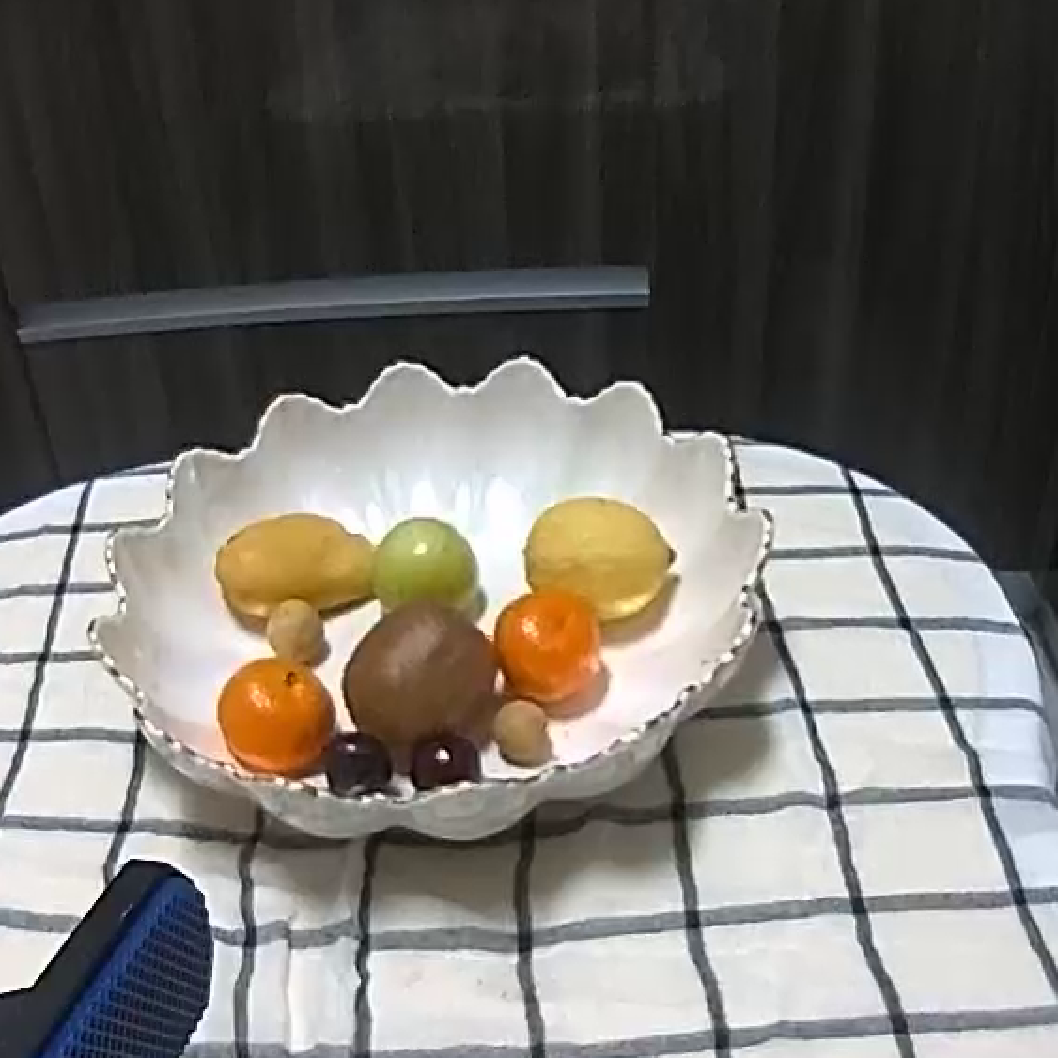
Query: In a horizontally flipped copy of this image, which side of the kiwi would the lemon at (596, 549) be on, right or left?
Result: left
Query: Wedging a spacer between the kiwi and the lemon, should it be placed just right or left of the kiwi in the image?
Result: right
